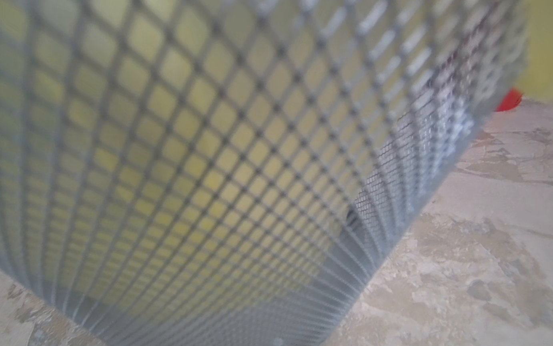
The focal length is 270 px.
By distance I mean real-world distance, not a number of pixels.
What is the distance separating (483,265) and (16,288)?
0.317m

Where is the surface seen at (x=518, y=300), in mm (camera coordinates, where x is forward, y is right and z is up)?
(184, 137, -70)

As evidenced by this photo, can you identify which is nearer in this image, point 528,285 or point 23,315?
point 23,315

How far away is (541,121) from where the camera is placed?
11.94 inches

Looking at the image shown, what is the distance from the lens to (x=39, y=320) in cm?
14.5

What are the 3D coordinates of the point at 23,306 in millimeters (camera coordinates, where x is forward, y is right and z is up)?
(150, -172, -86)

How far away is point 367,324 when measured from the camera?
0.164 m

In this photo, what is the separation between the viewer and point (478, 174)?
0.252 m

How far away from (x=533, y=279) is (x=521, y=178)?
8.8 cm

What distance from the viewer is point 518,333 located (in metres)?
0.171

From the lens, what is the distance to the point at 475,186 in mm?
244

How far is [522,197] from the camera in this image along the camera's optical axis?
238 millimetres

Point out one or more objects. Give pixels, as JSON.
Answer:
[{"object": "grey mesh bin", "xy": [185, 163]}]

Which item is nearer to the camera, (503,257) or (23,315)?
(23,315)

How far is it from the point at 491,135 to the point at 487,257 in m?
0.130

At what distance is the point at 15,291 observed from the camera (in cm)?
15.7

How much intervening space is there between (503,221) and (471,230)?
0.084ft
